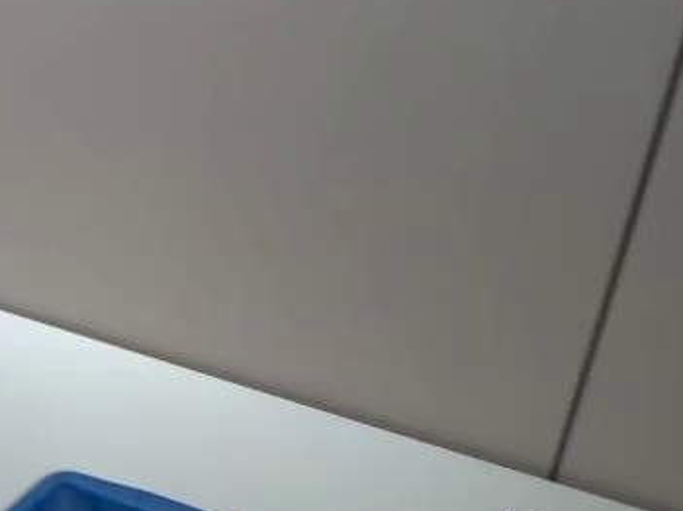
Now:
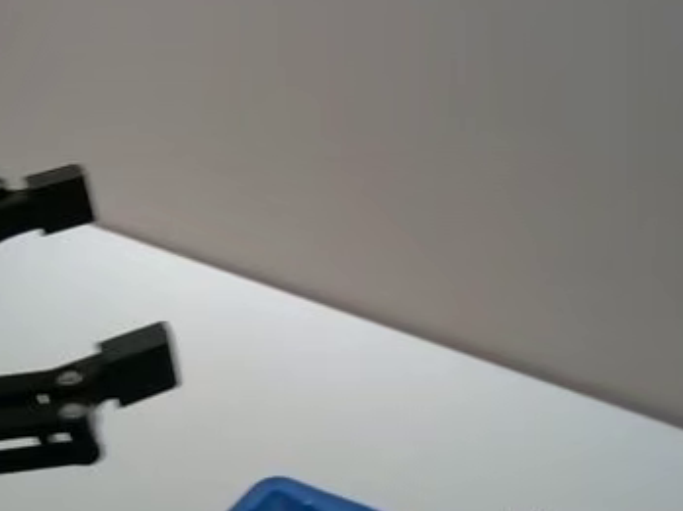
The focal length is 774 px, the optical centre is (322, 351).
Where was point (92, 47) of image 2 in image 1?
out of view
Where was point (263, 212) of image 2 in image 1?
[49, 252]
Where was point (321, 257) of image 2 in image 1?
[106, 295]
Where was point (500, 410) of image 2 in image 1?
[269, 427]
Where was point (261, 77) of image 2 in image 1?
[50, 125]
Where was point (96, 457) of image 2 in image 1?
out of view
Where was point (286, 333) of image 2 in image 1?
[71, 364]
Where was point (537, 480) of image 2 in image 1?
[300, 482]
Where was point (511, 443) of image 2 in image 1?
[278, 453]
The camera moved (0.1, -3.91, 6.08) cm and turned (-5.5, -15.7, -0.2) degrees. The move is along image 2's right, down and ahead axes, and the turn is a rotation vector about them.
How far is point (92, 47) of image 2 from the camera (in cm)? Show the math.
Match in image 1: out of view, so can't triangulate
Estimated depth ~ 68.6 cm
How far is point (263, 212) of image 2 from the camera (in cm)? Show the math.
Match in image 1: (49, 252)
Lens distortion: small
With the camera's turn undone = (49, 252) rotated by (5.5, 15.7, 0.2) degrees = (270, 182)
Disparity in y = 182 - 212 = -30 px
Pixels from centre = 182 - 351 = -169 px
Depth = (focal length * move down - pixels from centre * move ahead) / disparity = (774 * (-3.91) - (-169) * 6.08) / (-30) = (-3026.34 - (-1027.52)) / (-30) = -1998.82 / (-30) = 66.6 cm
